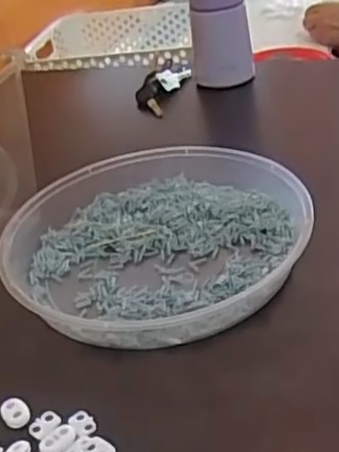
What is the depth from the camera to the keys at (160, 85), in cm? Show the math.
Edge pixels: (179, 62), (143, 111)
Real span parallel to the image plane ≈ 7.3 cm
Apparent span = √((179 - 143)² + (111 - 62)²) = 61 px
Focal length ≈ 640 px
Distance from the camera = focal length · real span / apparent span = 640 · 7.3 / 61 = 76.6 cm
